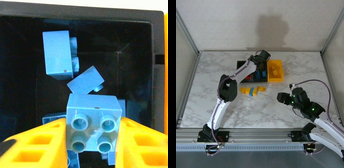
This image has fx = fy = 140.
Robot, is the blue brick at x=94, y=109 under 1.4 in from your finger tips? yes
